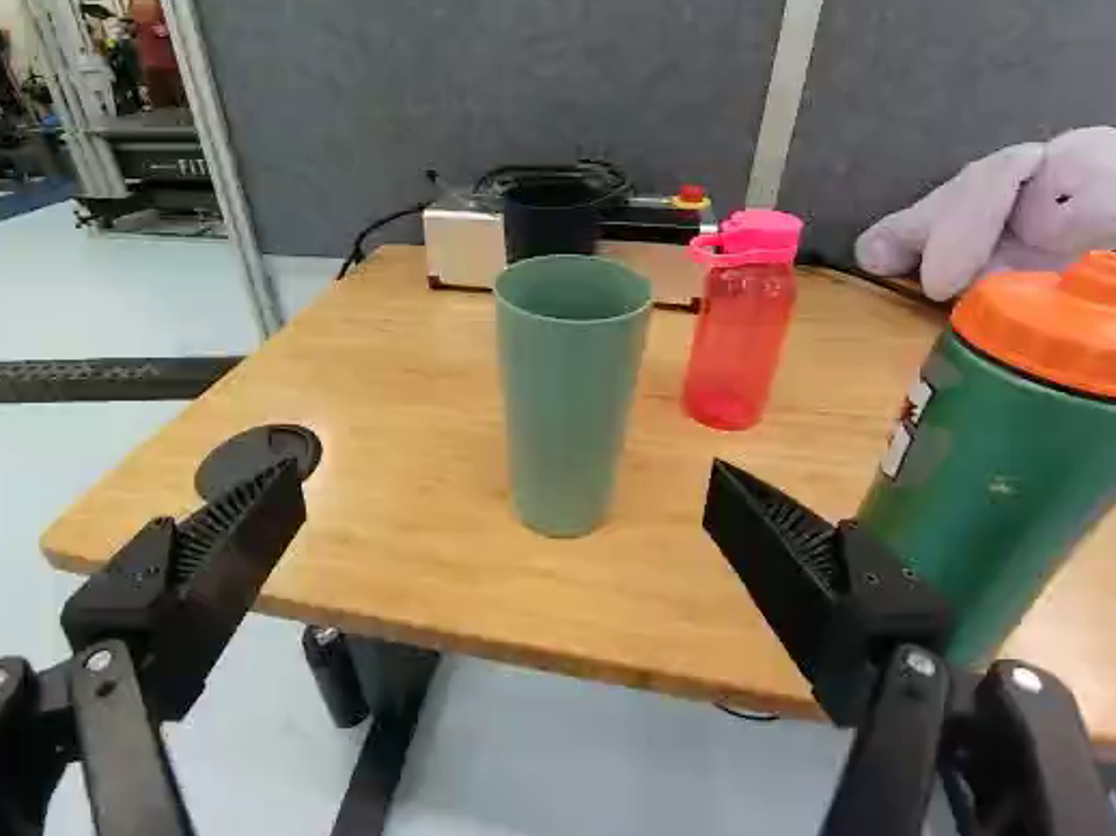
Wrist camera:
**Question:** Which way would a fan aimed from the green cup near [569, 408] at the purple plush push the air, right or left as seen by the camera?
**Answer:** Right.

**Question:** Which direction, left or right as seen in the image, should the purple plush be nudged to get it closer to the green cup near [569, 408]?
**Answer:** Left.

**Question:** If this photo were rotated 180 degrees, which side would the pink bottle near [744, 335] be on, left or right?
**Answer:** Left.

